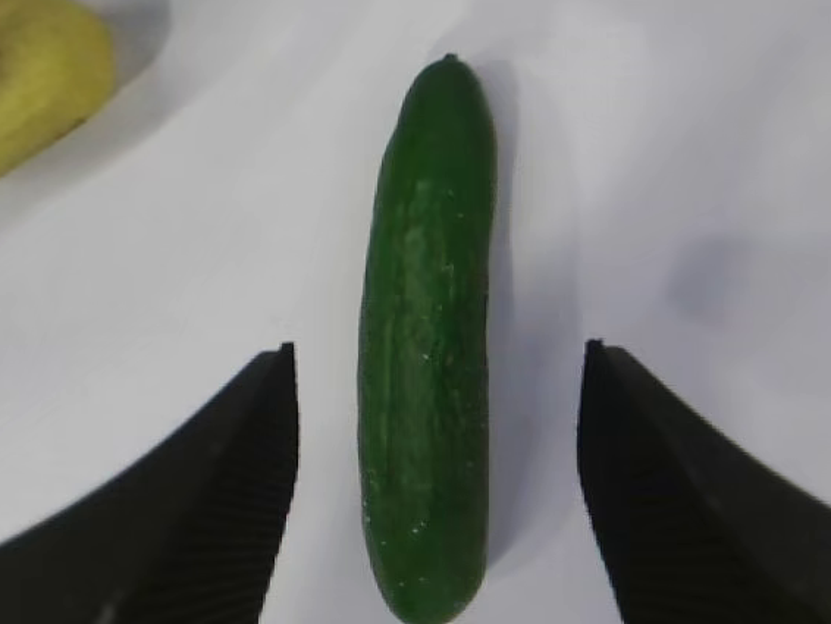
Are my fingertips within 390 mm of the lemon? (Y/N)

Y

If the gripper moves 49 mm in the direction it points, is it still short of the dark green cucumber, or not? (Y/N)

Y

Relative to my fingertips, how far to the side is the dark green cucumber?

3 mm left

